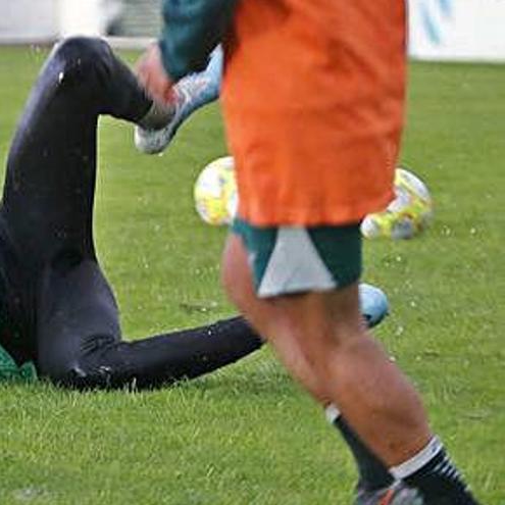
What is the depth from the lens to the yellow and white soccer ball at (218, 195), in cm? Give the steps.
Opposite edges: (218, 157), (221, 225)
Physical span across the view ≈ 30.9 cm
Span in the image = √((221 - 218)² + (225 - 157)²) = 68 px
Focal length ≈ 4370 px
Distance = focal length × physical span / span in the image = 4370 × 30.9 / 68 = 1985.8 cm
